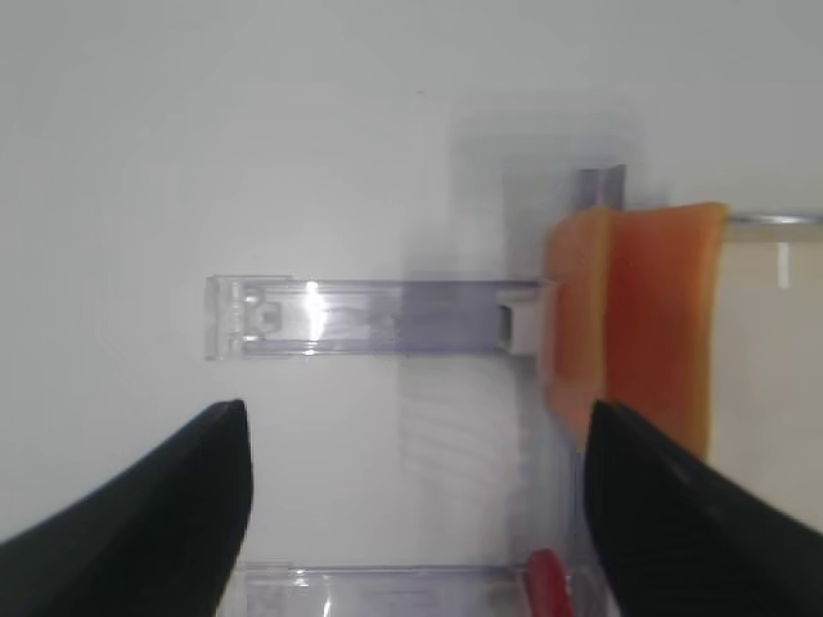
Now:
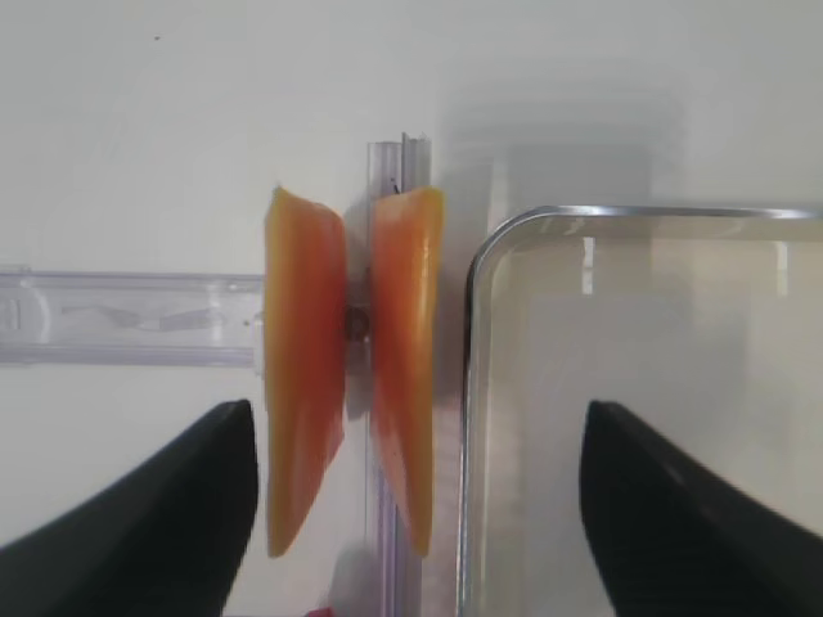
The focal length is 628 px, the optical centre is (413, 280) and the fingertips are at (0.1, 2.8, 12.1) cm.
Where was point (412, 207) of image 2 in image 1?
[690, 216]
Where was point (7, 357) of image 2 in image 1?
[268, 353]
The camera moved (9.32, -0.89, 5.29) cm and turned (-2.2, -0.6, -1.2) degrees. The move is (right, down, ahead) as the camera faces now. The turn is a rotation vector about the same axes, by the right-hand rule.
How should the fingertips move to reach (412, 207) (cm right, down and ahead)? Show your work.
Same point in image 1: (690, 216)
Lens distortion: small
With the camera's turn undone = (690, 216) rotated by (2.2, 0.6, 1.2) degrees = (701, 197)
Parallax in x = 701 - 412 = 289 px
Pixels from centre = 701 - 413 = 288 px
Depth = (focal length * move right - pixels from centre * move ahead) / parallax = (628 * 9.32 - 288 * 5.29) / 289 = (5852.96 - 1523.52) / 289 = 4329.44 / 289 = 15.0 cm
Right of the camera = (x - centre x) * depth / focal length = (412 - 413) * 15.0 / 628 = 0.0 cm
Down from the camera = (y - centre y) * depth / focal length = (207 - 280) * 15.0 / 628 = -1.7 cm
From the fingertips = (right, down, depth) - fingertips = (0.0, -1.7, 15.0) - (0.1, 2.8, 12.1) = (-0.1, -4.5, 2.9) cm
Is that point where the fingertips would close? no
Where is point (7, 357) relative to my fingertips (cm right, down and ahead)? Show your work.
Same point in image 1: (268, 353)
Lens distortion: small
With the camera's turn undone = (268, 353) rotated by (2.2, 0.6, 1.2) degrees = (274, 326)
Parallax in x = 274 - 7 = 267 px
Pixels from centre = 274 - 413 = -139 px
Depth = (focal length * move right - pixels from centre * move ahead) / parallax = (628 * 9.32 - (-139) * 5.29) / 267 = (5852.96 - (-735.31)) / 267 = 6588.27 / 267 = 24.7 cm
Right of the camera: about -15.8 cm
Down from the camera: about 3.0 cm
From the fingertips = (right, down, depth) - fingertips = (-15.8, 3.0, 24.7) - (0.1, 2.8, 12.1) = (-15.9, 0.2, 12.6) cm
Is that point where the fingertips would close? no
